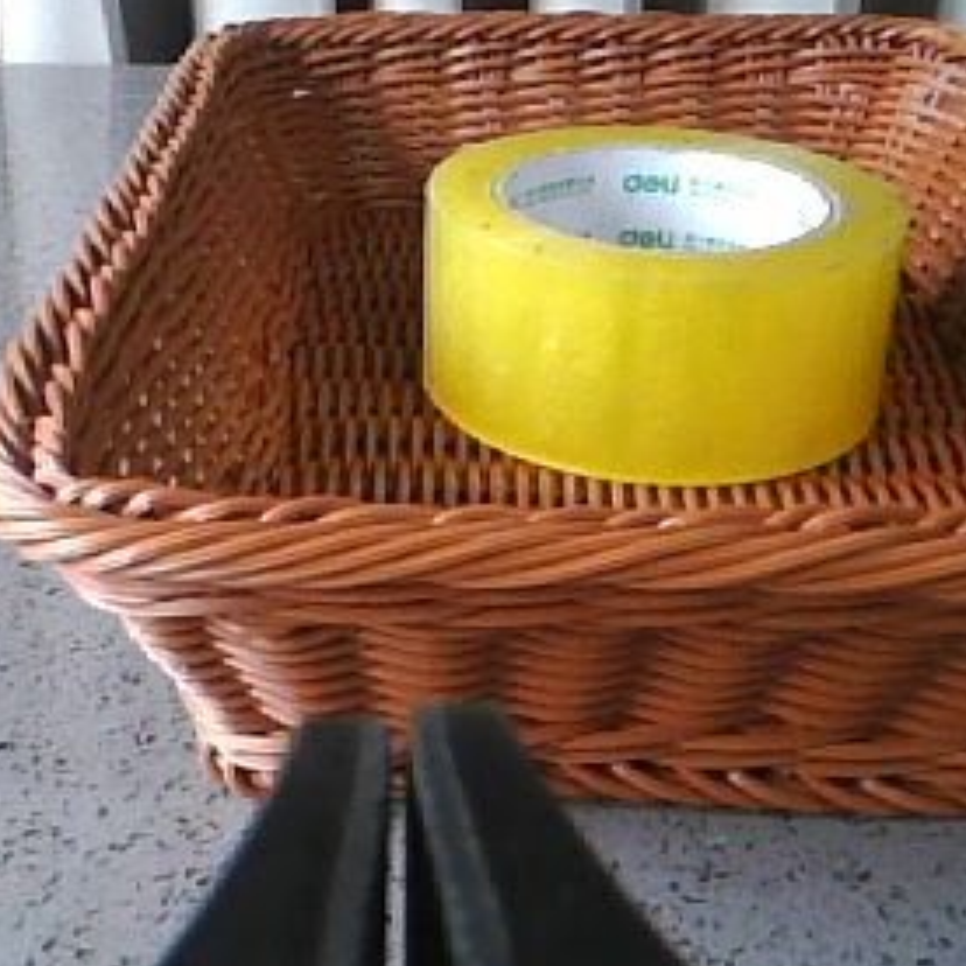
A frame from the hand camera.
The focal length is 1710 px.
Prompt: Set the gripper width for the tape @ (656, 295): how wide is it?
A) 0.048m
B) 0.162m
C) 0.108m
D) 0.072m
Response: C

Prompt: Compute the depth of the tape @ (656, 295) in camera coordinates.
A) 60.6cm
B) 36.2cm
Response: B

